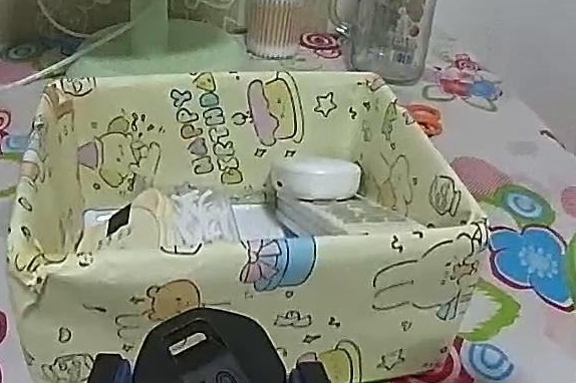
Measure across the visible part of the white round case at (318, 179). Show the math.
True size ≈ 5.0 cm
Edge pixels: (271, 179), (360, 179)
Apparent size = 360 − 271 = 89 px
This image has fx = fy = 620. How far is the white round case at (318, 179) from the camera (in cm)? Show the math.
Distance = focal length × true size / apparent size = 620 × 5.0 / 89 = 34.8 cm
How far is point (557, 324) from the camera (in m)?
0.324
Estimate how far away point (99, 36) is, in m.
0.591
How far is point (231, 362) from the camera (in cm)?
12.4
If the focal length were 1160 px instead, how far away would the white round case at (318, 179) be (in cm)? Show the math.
Distance = focal length × true size / apparent size = 1160 × 5.0 / 89 = 65.2 cm
